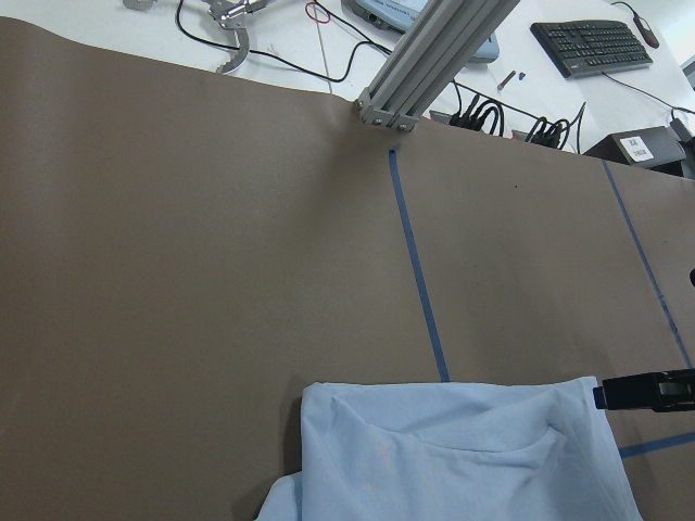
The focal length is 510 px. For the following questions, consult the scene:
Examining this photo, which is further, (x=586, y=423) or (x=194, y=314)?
(x=586, y=423)

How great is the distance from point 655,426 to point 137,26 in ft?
2.47

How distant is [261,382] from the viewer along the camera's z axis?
1.239ft

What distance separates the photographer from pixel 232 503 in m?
0.33

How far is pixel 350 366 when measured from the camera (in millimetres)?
416

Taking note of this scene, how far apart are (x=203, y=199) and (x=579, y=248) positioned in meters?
0.47

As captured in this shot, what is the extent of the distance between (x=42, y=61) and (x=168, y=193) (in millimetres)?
149

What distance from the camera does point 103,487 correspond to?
0.30 meters

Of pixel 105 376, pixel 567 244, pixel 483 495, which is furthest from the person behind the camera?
pixel 567 244

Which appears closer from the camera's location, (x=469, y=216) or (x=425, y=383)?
(x=425, y=383)

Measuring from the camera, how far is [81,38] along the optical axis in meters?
0.56

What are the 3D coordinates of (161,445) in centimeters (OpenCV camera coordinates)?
(-12.2, 11.9, 32.9)

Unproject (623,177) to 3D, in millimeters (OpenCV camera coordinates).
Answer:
(421, -131, 771)

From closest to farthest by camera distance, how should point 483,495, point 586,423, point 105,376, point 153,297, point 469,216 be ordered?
point 105,376 → point 153,297 → point 483,495 → point 586,423 → point 469,216

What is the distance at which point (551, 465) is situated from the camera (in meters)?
0.46

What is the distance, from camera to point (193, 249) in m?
0.40

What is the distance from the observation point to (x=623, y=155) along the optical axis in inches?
34.87

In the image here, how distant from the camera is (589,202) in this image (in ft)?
2.28

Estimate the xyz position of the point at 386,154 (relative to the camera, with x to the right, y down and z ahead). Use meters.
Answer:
(0.041, -0.118, 0.549)

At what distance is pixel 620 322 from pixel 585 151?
46.5 cm

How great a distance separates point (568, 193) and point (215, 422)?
54.9 centimetres

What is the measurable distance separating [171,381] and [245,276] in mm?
102

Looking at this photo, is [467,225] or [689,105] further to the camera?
[689,105]
